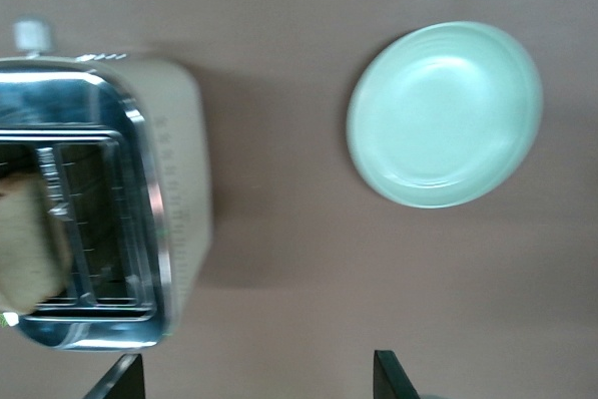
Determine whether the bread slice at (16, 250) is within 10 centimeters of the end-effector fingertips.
no
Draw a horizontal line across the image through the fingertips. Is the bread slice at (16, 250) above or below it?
above
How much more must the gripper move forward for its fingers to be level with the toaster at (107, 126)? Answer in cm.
11.3 centimeters
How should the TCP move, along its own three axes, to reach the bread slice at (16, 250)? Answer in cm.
left: 19.1 centimeters; up: 2.4 centimeters; forward: 12.5 centimeters
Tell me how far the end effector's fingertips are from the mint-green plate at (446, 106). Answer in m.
0.372 meters
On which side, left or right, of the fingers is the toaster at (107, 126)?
left
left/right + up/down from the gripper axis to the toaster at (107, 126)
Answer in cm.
left: 11.3 centimeters; up: 11.3 centimeters
